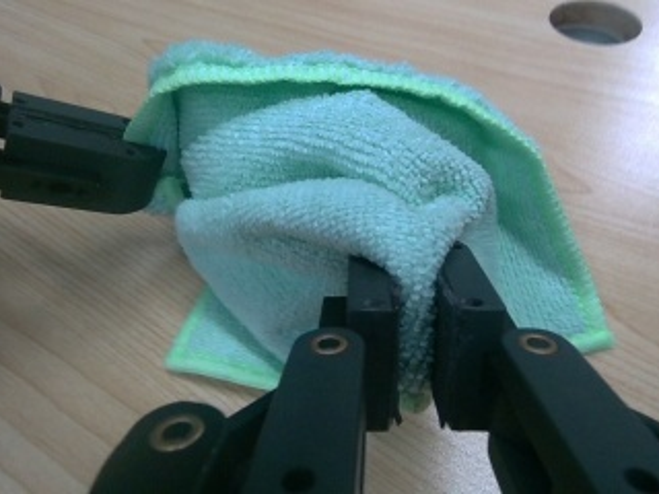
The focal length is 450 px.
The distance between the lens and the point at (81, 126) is 12.3 centimetres.
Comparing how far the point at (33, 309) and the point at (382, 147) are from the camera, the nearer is the point at (382, 147).
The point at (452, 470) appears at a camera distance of 12.0 centimetres.
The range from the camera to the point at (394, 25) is 25.7 centimetres.
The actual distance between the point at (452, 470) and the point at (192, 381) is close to 8.2 centimetres.
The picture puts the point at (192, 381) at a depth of 14.4 centimetres.
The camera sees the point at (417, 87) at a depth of 11.2 centimetres.
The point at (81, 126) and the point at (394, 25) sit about 19.5 centimetres from each other.
